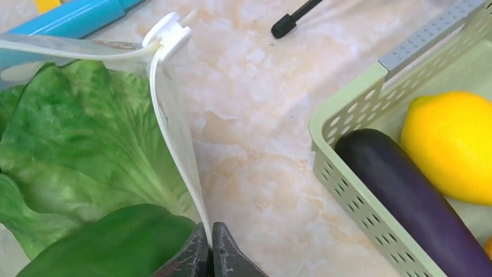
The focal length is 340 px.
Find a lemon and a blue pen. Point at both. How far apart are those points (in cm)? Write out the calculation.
Lemon: pixel (463, 142), depth ≈ 21.6 cm
Blue pen: pixel (82, 15), depth ≈ 32.4 cm
Gap across the image ≈ 31.8 cm
Depth gap = 32.4 - 21.6 = 10.8 cm
Total distance = sqrt(gap across the image^2 + depth gap^2) = sqrt(31.8^2 + 10.8^2) = 33.6 cm
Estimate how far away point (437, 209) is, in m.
0.219
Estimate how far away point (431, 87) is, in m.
0.286
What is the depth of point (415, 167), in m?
0.233
